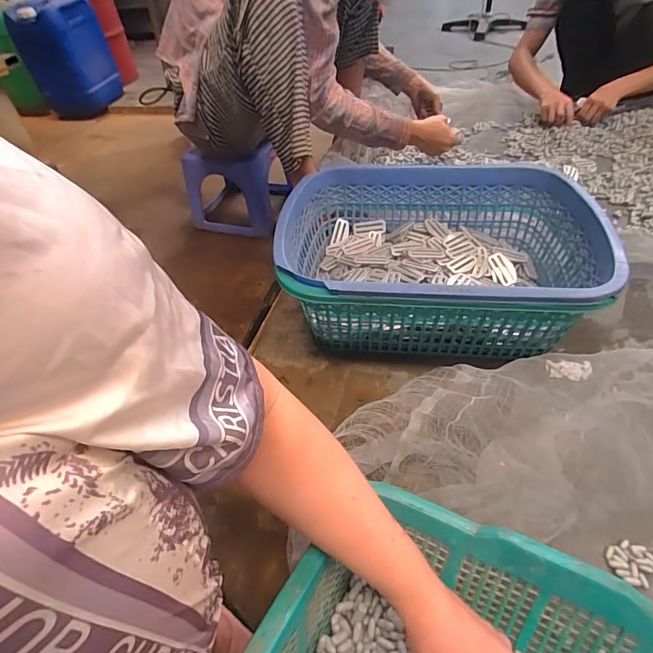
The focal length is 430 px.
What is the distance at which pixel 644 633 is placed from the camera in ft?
1.085

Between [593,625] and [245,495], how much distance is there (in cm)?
36.5

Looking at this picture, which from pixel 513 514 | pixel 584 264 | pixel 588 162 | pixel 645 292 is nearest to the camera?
pixel 513 514

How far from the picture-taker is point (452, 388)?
456mm

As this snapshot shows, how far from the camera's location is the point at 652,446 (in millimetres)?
506

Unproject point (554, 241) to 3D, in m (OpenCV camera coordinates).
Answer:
(0.372, -0.139, 0.694)

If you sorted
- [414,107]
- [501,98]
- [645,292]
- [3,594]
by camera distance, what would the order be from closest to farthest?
[3,594], [645,292], [414,107], [501,98]

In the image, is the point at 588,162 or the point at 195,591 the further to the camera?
the point at 588,162

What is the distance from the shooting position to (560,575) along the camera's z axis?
34.8 cm

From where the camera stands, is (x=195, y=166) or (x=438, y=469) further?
(x=195, y=166)

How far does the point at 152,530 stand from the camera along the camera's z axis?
0.178m

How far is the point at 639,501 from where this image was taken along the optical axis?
468mm

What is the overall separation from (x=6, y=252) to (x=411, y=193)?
0.717 metres

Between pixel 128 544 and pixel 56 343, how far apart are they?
85 millimetres

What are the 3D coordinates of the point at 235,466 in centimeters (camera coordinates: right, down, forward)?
(-5.1, 7.8, 23.7)

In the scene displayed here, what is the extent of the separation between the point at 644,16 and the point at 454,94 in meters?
0.475

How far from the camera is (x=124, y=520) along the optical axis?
0.529 feet

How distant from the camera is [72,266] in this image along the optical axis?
13.2 centimetres

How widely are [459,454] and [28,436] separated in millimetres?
446

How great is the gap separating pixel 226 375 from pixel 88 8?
2338 millimetres

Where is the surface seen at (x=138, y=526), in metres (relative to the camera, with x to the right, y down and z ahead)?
(-0.075, 0.080, 0.169)

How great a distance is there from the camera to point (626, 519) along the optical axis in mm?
459

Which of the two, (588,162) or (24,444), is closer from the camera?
(24,444)
